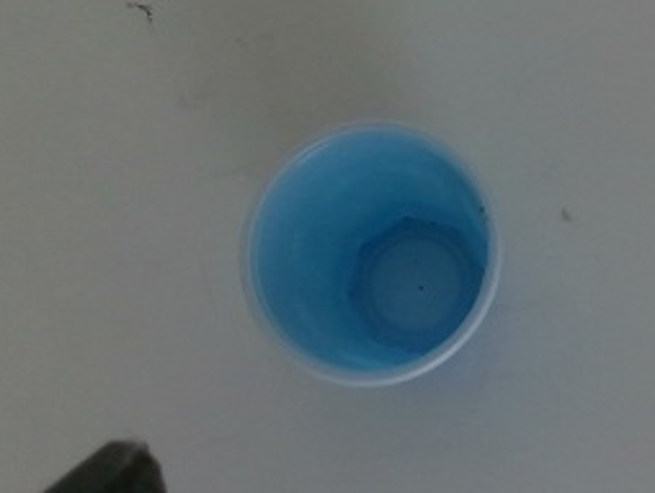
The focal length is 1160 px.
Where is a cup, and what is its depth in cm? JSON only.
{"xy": [370, 256], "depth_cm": 39.0}
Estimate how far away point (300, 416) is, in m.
0.389
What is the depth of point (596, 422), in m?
0.373
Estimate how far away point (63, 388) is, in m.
0.403
